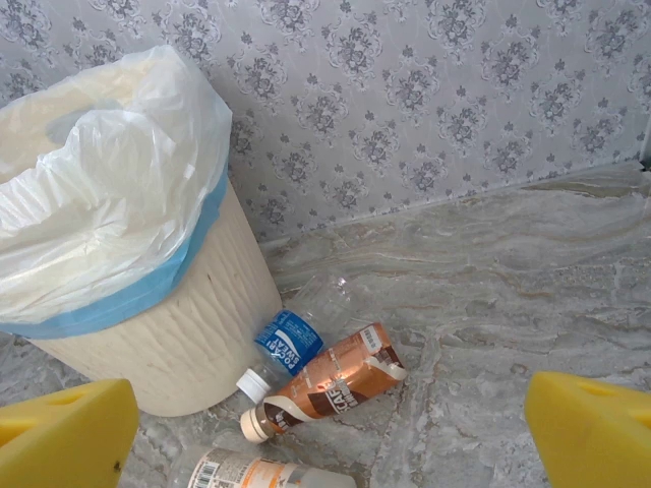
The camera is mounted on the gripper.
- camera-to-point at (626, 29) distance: 44.4cm
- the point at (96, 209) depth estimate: 24.3cm
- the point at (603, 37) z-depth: 44.9cm
